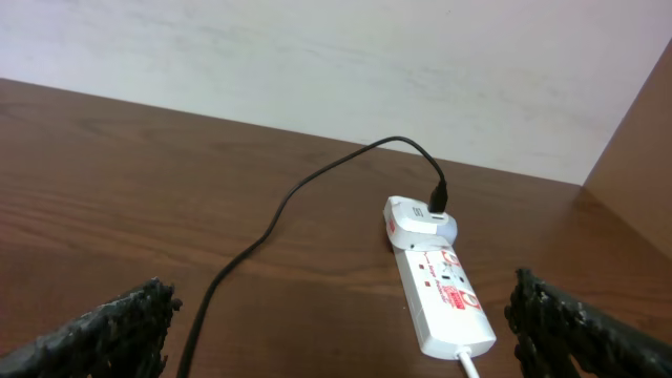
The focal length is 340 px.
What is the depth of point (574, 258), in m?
0.426
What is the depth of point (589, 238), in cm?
47.6
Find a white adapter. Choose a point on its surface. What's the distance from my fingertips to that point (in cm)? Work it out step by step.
Where the fingertips would meet: at (332, 312), depth ≈ 9.5 cm
White adapter: at (454, 330), depth ≈ 27.0 cm
Ahead = object depth − fingertip depth = 27.0 − 9.5 = 17.5 cm
Right of the fingertips ≈ 9.7 cm
Down from the fingertips ≈ 7.9 cm
Distance = √(ahead² + right² + down²) = √(17.5² + 9.7² + 7.9²) = 21.5 cm
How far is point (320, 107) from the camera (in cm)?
58.9
